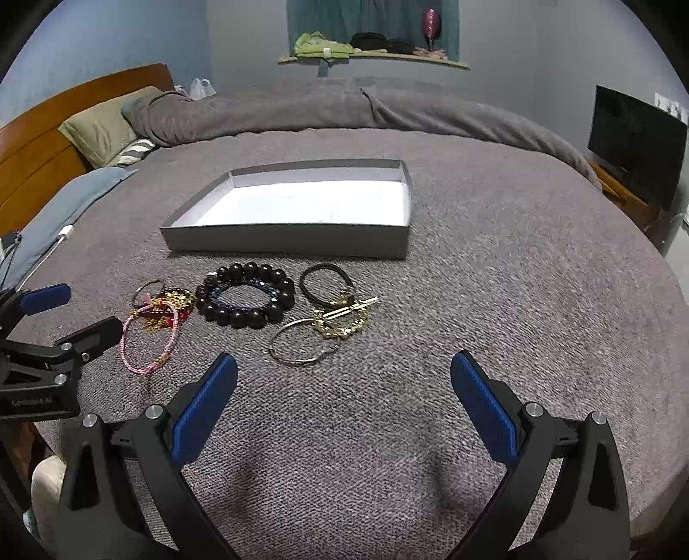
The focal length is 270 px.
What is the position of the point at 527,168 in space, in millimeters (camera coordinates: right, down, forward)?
(425, -261, 454)

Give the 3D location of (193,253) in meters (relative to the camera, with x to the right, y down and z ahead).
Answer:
(-0.178, -0.036, 0.283)

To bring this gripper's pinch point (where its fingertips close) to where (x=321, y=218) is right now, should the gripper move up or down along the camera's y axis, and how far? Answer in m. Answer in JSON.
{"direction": "up", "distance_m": 0.113}

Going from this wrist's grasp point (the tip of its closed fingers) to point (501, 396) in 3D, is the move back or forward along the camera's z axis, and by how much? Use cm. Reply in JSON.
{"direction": "back", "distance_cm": 5.7}

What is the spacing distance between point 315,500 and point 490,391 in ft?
0.379

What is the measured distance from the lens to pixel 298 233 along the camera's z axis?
23.9cm

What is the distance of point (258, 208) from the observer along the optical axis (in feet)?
1.144

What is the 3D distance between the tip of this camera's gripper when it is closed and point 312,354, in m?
0.046

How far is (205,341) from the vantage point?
0.591ft

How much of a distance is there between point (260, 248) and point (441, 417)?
22.1 centimetres

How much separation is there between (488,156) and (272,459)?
2.182ft

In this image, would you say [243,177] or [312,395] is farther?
[243,177]

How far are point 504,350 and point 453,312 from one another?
0.050 metres

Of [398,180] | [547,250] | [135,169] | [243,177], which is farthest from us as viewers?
[135,169]

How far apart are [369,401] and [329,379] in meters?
0.028

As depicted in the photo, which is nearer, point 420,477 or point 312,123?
point 420,477

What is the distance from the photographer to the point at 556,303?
18.2cm

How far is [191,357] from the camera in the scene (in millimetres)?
168

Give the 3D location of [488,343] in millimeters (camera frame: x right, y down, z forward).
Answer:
(105, 43, 165)

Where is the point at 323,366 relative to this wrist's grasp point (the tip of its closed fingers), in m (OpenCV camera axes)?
(-0.013, 0.016, 0.032)

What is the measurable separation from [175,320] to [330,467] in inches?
6.43

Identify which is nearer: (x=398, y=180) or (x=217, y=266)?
(x=217, y=266)

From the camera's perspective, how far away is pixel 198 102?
0.955 m

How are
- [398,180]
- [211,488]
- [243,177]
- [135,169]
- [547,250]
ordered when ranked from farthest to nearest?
[135,169] > [243,177] > [398,180] > [547,250] > [211,488]

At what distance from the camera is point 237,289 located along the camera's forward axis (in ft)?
0.766

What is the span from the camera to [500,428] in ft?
0.206

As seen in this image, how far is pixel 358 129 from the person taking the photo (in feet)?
2.215
